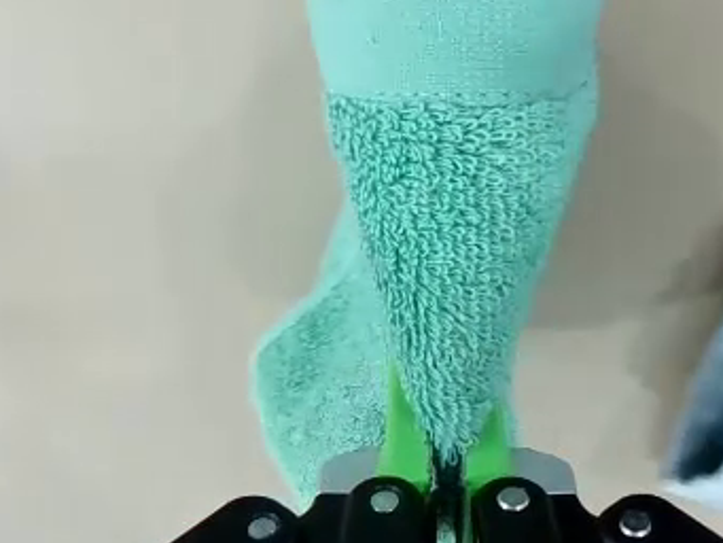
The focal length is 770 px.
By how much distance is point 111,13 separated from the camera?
0.974 feet

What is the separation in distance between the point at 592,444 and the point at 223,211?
0.181 metres

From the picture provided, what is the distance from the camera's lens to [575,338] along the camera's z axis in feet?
0.952

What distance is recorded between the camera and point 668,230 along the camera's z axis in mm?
265

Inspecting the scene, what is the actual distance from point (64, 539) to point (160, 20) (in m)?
0.314

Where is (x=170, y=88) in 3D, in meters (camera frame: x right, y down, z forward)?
(-0.079, -0.073, 0.301)

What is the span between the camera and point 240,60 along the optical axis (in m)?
0.288

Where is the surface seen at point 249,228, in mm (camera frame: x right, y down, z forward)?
(-46, -17, 313)

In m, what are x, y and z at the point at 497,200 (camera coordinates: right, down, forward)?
(0.021, -0.011, 0.118)

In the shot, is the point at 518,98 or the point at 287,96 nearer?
the point at 518,98

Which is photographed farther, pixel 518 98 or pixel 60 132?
pixel 60 132

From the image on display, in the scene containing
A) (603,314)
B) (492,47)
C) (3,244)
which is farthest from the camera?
(3,244)

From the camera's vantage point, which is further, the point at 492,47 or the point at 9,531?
the point at 9,531

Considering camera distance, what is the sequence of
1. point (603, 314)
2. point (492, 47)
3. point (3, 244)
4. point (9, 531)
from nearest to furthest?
point (492, 47) → point (603, 314) → point (3, 244) → point (9, 531)

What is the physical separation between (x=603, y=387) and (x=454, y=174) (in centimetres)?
20.4

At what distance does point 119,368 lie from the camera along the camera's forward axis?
1.183 feet

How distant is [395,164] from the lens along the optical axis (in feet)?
0.394

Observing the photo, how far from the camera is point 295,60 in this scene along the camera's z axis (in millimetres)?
282

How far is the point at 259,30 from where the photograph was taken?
0.924 feet

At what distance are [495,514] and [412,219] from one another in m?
0.048

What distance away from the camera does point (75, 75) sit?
0.311 meters

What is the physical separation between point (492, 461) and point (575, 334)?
0.603 feet

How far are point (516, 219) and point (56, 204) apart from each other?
276 mm
